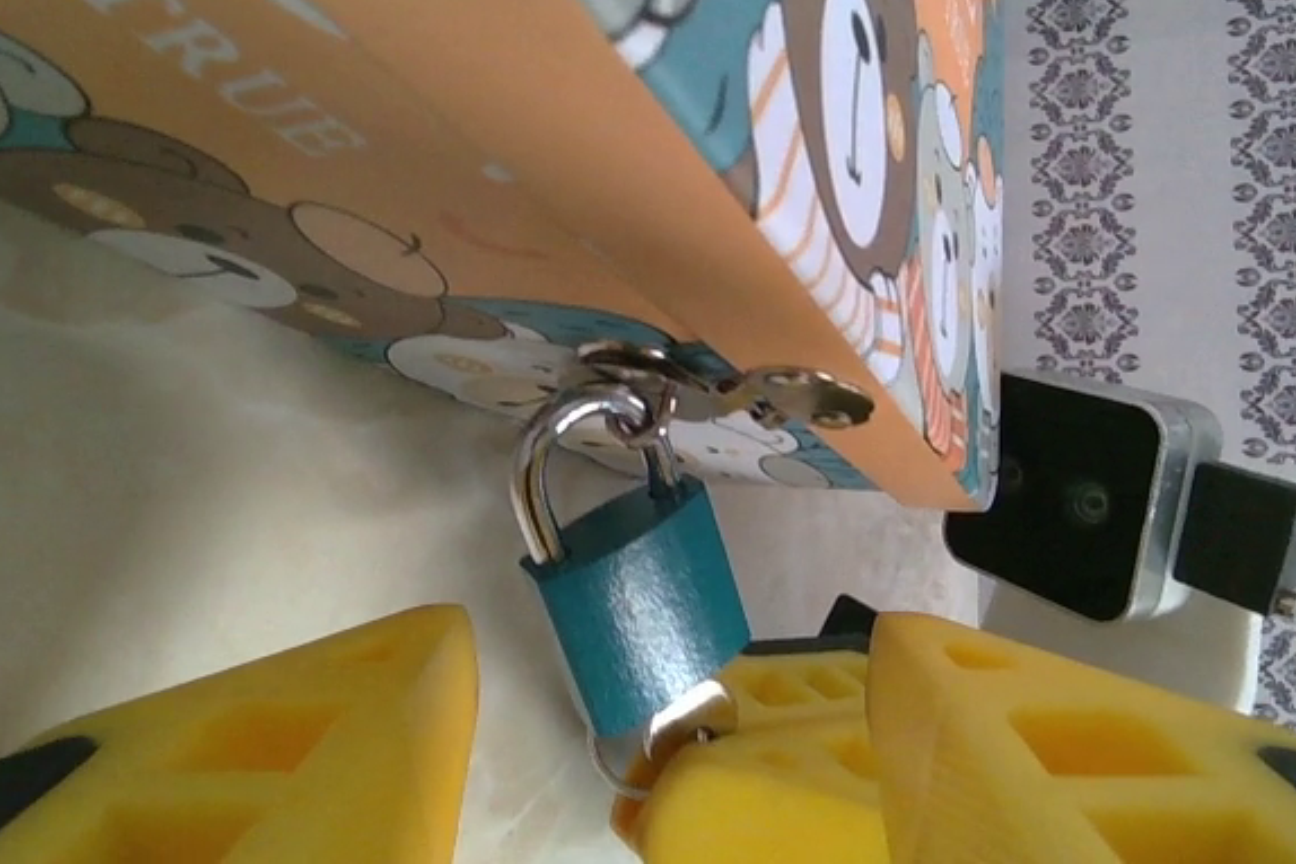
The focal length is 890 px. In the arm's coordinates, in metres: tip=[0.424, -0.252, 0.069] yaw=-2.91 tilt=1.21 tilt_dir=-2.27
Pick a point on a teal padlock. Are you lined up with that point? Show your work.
Teal padlock: at (637, 601)
Spot straight below the gripper: (313, 612)
Offset right in the image ~ 0.012 m
Offset up in the image ~ 0.003 m
Image right, in the arm's axes = (cos(yaw), sin(yaw)) = (cos(-2.91), sin(-2.91)) = (-0.973, -0.230)
Image up, in the arm's axes = (-sin(yaw), cos(yaw)) = (0.230, -0.973)
Move = offset right * image right + offset up * image up = 0.012 * (-0.973, -0.230) + 0.003 * (0.230, -0.973) = (-0.011, -0.006) m
New position = tip + move = (0.424, -0.252) + (-0.011, -0.006) = (0.413, -0.258) m
Length of the move = sqrt((-0.011)**2 + (-0.006)**2) = 0.013 m
Lined up (within 0.02 m)? 0.013 < 0.02, so yes
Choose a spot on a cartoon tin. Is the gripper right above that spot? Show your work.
Cartoon tin: at (524, 145)
Spot straight below the gripper: (313, 612)
Offset right in the image ~ -0.043 m (measured parallel to the ground, though from here the point appears right of the landing spot)
Offset up in the image ~ 0.041 m
Image right, in the arm's axes = (cos(yaw), sin(yaw)) = (cos(-2.91), sin(-2.91)) = (-0.973, -0.230)
Image up, in the arm's axes = (-sin(yaw), cos(yaw)) = (0.230, -0.973)
Move = offset right * image right + offset up * image up = -0.043 * (-0.973, -0.230) + 0.041 * (0.230, -0.973) = (0.051, -0.030) m
New position = tip + move = (0.424, -0.252) + (0.051, -0.030) = (0.475, -0.282) m
Length of the move = sqrt(0.051**2 + (-0.030)**2) = 0.059 m
Lined up (within 0.02 m)? 0.059 >= 0.02, so no
